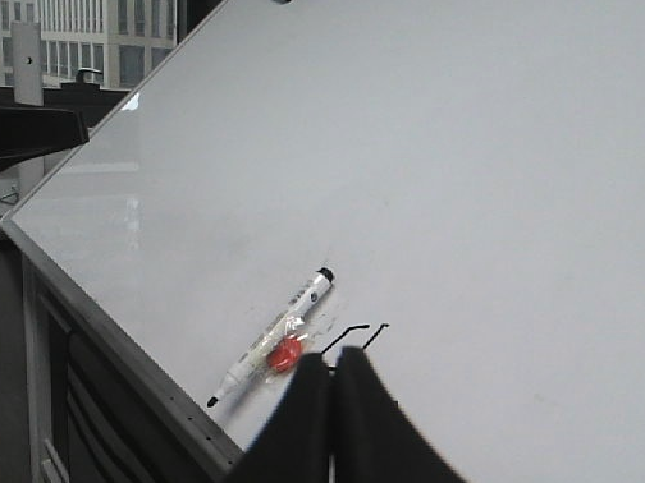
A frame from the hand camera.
<question>How far off is the point at [120, 463] from whoever took this picture in centimetres?</question>
<answer>roughly 63.9 cm</answer>
<question>How far off is the point at [422, 50] from whoever took this picture in centimetres?</question>
<answer>roughly 62.0 cm</answer>
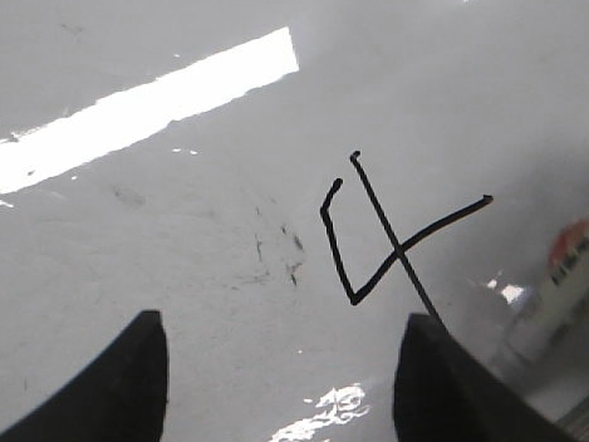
<question>How far off is the point at [1, 69] from whoever took this picture in centimetres?</question>
<answer>roughly 22.3 cm</answer>
<question>How far off is the point at [544, 94] from whoever took this picture in centimetres?</question>
<answer>roughly 29.7 cm</answer>
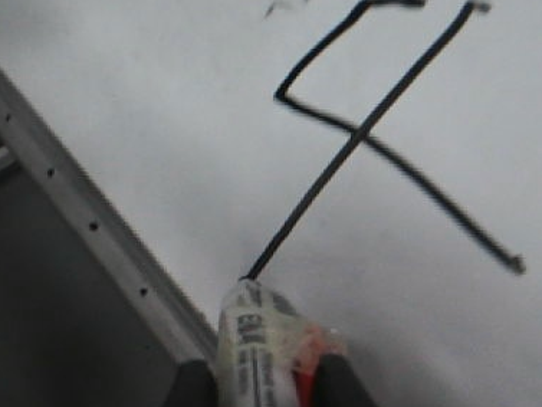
<question>How far off is the point at [216, 319] from whoever took this picture in centimetres?</question>
<answer>roughly 22.0 cm</answer>
<question>How far off is the point at [324, 16] from whoever took this picture in centimetres?</question>
<answer>roughly 19.1 cm</answer>
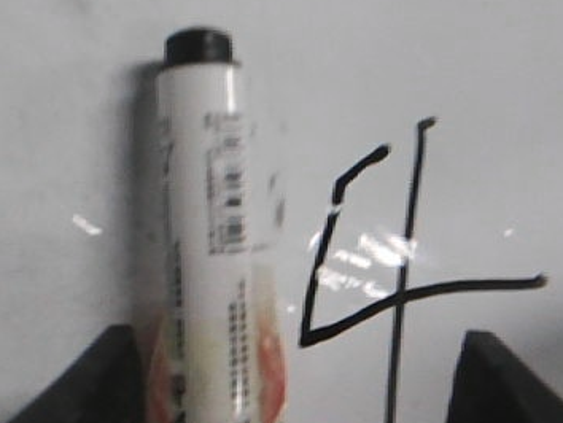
<question>How far off is the point at [256, 193] from whoever took this picture in centimetres?</question>
<answer>roughly 17.4 cm</answer>
<question>How far off is the point at [306, 120] from whoever took this picture in centimetres?</question>
<answer>roughly 17.8 cm</answer>
